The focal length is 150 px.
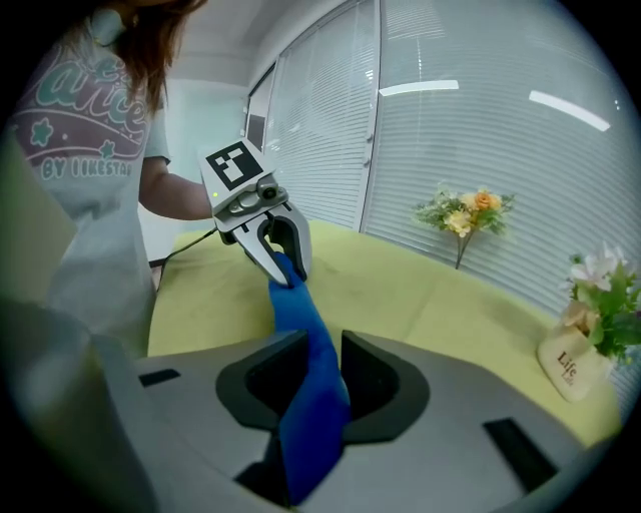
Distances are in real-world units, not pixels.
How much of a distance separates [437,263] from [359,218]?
0.33 m

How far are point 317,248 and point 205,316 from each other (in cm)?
28.1

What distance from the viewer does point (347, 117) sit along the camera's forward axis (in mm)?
528

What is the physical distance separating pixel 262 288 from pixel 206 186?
151 mm

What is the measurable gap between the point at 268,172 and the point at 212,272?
0.618 feet

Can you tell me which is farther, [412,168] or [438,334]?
[412,168]

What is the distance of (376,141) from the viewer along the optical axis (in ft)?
1.54

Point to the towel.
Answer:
[299,321]

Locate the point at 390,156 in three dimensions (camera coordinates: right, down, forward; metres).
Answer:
(0.233, -0.350, 0.454)

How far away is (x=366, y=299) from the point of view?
0.698 ft

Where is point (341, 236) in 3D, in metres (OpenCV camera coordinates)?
(0.058, -0.064, 0.508)

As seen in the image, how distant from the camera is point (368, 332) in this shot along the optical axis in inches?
6.12

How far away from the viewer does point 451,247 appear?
37.5cm

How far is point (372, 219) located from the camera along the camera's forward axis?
1.863 ft

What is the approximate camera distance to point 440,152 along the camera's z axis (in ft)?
1.09

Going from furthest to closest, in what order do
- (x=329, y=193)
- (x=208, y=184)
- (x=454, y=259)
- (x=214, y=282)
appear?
1. (x=329, y=193)
2. (x=454, y=259)
3. (x=214, y=282)
4. (x=208, y=184)

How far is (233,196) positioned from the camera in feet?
0.52

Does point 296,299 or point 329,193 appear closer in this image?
point 296,299
